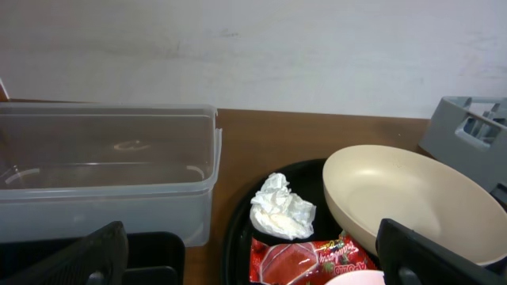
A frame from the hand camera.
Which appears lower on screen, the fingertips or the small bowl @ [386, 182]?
the fingertips
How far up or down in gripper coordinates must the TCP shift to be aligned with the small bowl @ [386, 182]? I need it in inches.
down: 6.1in
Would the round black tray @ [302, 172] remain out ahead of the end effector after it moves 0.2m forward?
yes
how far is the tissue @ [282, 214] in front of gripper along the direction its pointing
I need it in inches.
6.3in
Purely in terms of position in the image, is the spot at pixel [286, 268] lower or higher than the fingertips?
lower
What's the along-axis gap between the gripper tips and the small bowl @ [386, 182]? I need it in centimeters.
25.7cm
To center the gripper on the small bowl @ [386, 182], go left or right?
right
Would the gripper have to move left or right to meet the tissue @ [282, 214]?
right
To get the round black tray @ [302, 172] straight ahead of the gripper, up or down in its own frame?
down
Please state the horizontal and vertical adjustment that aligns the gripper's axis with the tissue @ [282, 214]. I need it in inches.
right: 1.2in, then down: 5.2in
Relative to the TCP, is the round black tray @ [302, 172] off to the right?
yes
